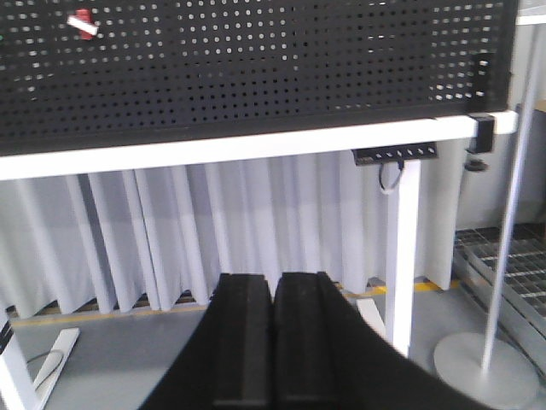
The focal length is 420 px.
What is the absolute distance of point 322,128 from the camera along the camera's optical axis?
2.214 feet

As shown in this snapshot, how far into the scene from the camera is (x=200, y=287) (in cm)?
155.6

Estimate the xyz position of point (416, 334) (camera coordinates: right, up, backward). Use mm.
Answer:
(477, -470, -1415)

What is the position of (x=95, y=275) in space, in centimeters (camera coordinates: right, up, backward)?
(-62.3, -29.2, -149.9)

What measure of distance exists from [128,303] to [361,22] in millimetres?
1314

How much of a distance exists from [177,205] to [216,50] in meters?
0.871

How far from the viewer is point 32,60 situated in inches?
24.13

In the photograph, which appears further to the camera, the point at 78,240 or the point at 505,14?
the point at 78,240

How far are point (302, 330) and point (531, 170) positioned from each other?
1829 mm

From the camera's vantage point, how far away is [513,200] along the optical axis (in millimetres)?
1018

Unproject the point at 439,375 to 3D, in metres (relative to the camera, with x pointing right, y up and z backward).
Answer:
(0.470, -0.515, -1.204)

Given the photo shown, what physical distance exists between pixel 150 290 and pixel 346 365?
1.564 metres

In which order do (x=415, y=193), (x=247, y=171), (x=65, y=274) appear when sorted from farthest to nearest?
(x=65, y=274)
(x=247, y=171)
(x=415, y=193)

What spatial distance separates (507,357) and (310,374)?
1.443m

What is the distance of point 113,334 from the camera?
150.2 cm

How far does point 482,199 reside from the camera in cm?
167.3

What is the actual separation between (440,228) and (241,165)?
74.0 centimetres

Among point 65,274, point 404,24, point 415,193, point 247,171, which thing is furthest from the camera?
point 65,274

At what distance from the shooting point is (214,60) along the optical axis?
0.630m

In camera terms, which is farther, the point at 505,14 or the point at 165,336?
the point at 165,336

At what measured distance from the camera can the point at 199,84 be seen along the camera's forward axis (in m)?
0.642

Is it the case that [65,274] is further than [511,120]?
Yes

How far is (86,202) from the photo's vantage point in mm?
1410
